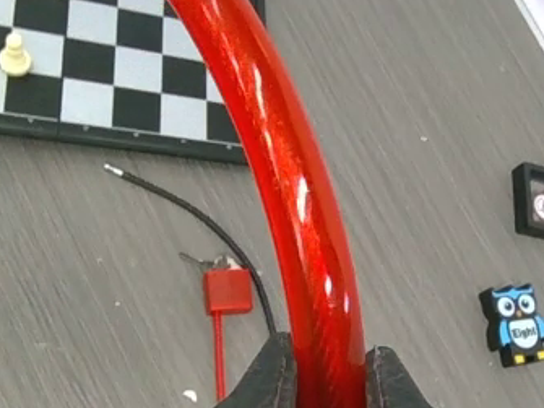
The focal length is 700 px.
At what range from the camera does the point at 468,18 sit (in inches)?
29.07

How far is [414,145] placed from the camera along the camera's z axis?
64.9cm

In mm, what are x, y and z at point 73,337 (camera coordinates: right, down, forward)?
(-134, 92, 490)

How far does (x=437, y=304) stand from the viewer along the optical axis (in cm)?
59.0

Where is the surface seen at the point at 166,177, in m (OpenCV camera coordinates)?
(-0.079, -0.019, 0.557)

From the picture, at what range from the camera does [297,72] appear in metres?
0.64

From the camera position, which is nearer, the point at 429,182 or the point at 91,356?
the point at 91,356

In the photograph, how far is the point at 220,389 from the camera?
500mm

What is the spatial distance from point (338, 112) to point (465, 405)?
0.28 m

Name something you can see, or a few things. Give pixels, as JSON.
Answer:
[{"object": "red cable", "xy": [299, 168]}]

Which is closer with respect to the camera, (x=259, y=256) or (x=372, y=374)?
(x=372, y=374)

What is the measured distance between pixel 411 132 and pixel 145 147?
25.1cm

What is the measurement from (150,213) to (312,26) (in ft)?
0.81

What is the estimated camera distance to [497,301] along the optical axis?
0.59 m

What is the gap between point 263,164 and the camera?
121mm

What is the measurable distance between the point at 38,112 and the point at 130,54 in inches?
3.44

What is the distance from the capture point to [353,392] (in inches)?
4.66

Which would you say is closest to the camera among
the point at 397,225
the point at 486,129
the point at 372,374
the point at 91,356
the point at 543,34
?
the point at 372,374
